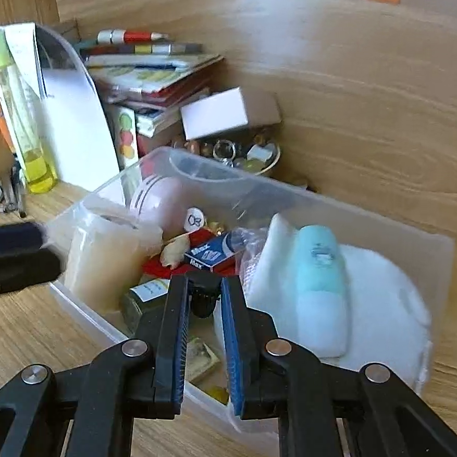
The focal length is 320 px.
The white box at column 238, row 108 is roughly 3.6 cm across.
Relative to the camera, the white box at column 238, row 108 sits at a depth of 26.9 cm.
